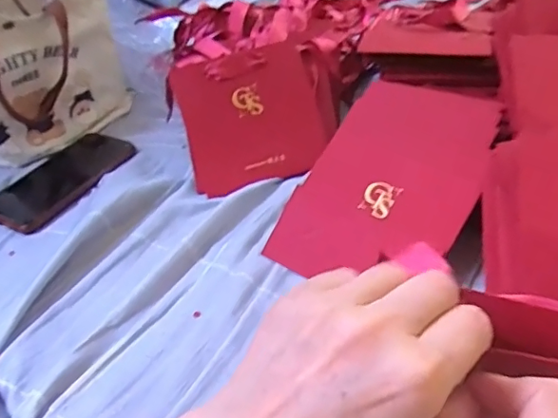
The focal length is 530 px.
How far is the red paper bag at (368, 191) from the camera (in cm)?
46.5
